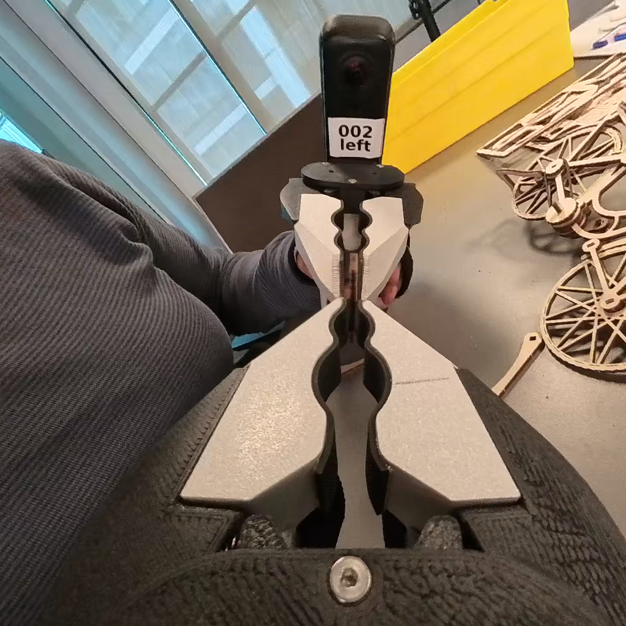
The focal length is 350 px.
camera to the surface at (221, 56) distance pls
I need it in inches. Round it.
Answer:
107 inches
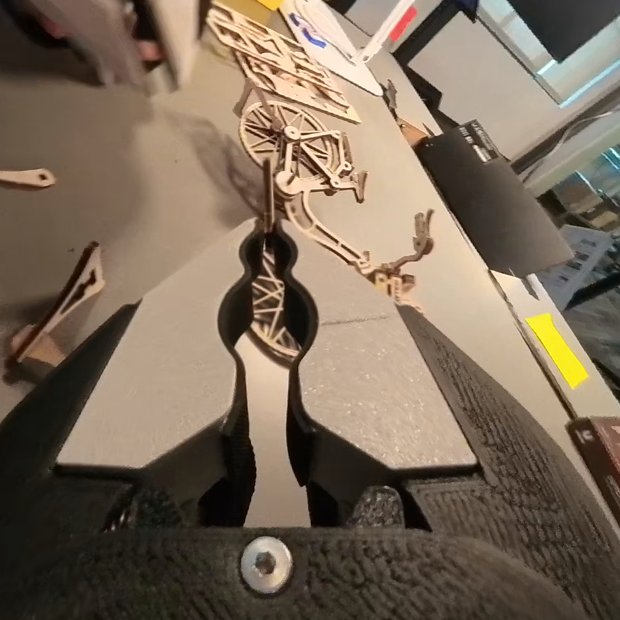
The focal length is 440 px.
camera to the surface at (86, 149) distance pls
I need it in inches. Round it.
Answer:
8 inches
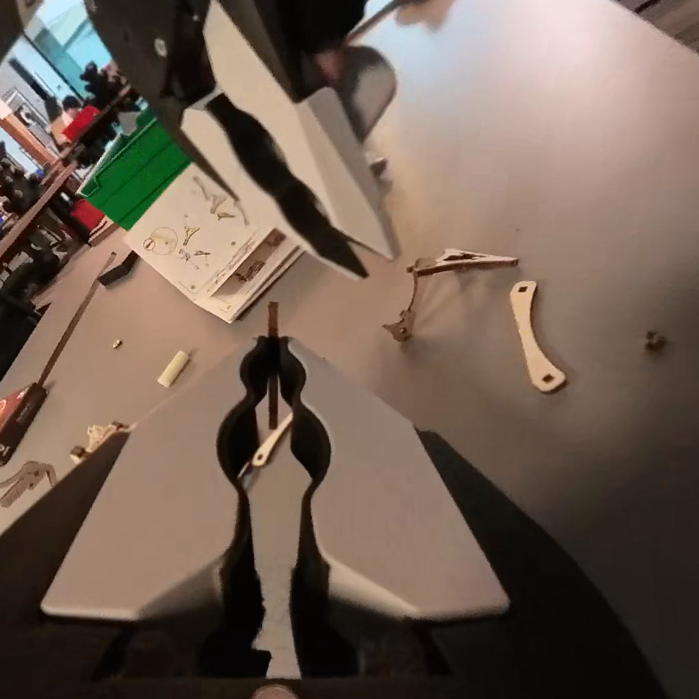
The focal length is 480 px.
camera to the surface at (303, 416) distance pls
I need it in inches. Round it.
Answer:
4 inches
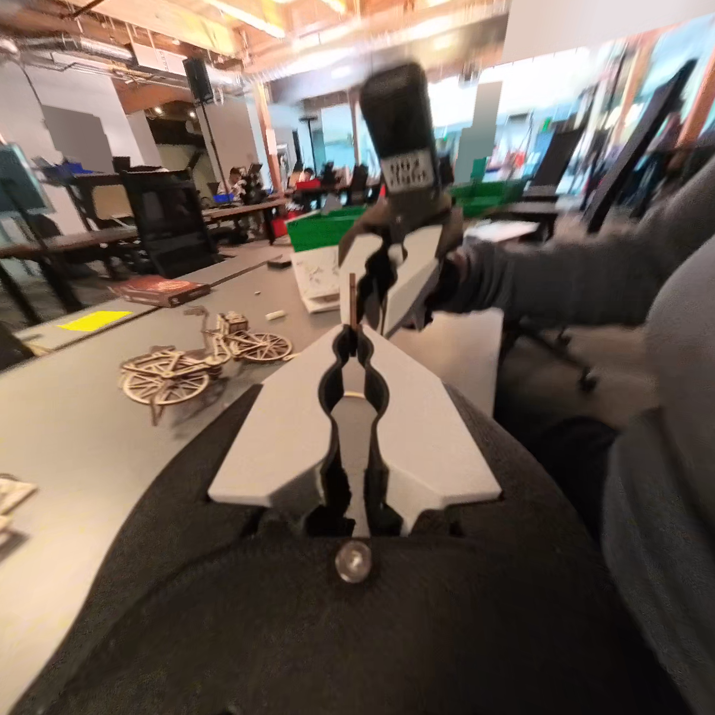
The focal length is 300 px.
camera to the surface at (97, 54) distance pls
I need it in inches. Round it.
Answer:
166 inches
